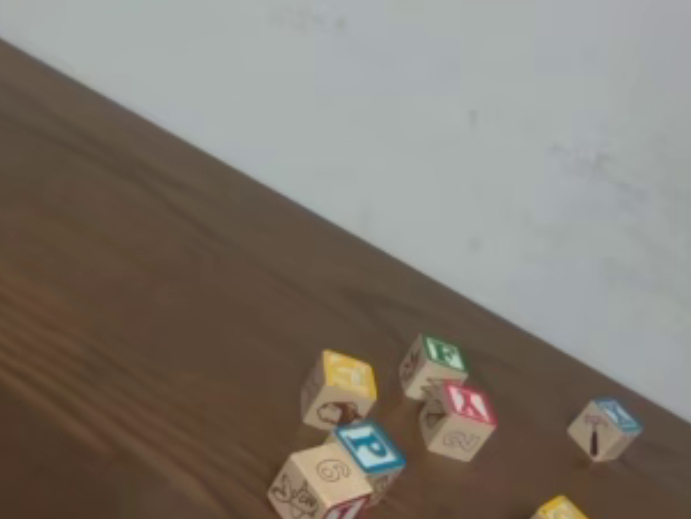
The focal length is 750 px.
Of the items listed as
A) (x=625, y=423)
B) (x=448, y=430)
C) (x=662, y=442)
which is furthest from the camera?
(x=662, y=442)

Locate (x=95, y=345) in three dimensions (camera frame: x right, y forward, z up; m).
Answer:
(-0.126, 0.369, -0.043)

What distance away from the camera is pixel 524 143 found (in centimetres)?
58.5

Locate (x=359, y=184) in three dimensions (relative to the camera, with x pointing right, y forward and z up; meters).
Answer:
(0.011, 0.622, 0.061)

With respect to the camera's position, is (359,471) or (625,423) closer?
(359,471)

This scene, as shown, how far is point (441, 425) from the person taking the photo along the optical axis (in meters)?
0.42

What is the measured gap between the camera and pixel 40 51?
63.8 cm

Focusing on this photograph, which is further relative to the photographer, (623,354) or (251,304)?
(623,354)

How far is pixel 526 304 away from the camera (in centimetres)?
62.7

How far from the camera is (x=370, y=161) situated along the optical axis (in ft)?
2.01

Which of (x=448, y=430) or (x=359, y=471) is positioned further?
(x=448, y=430)

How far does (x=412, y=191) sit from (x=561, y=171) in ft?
0.38

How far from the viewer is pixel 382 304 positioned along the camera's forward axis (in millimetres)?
554

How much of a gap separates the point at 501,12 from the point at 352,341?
0.27 meters

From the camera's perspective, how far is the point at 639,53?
548 millimetres

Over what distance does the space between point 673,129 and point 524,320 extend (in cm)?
18.6

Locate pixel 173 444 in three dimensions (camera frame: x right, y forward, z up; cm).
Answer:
(-8.0, 33.7, -8.5)

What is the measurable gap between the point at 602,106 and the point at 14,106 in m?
0.43

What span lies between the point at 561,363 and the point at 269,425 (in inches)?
12.39

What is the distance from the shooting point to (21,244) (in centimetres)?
41.0

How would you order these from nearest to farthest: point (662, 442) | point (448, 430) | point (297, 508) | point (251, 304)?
point (297, 508), point (448, 430), point (251, 304), point (662, 442)

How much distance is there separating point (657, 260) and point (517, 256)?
0.11 meters

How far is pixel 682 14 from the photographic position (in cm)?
53.4
